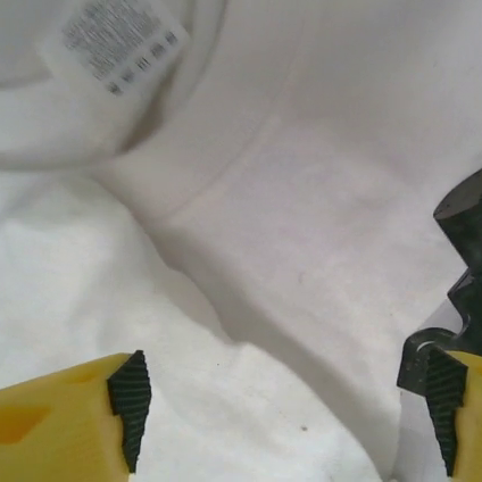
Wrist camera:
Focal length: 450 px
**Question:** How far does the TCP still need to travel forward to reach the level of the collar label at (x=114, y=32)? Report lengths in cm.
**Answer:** The collar label at (x=114, y=32) is 7.0 centimetres ahead.

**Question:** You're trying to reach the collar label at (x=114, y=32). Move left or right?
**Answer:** Should be left.

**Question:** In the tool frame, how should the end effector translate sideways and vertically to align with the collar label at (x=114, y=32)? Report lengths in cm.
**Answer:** It's 5.0 centimetres left and 6.2 centimetres up.

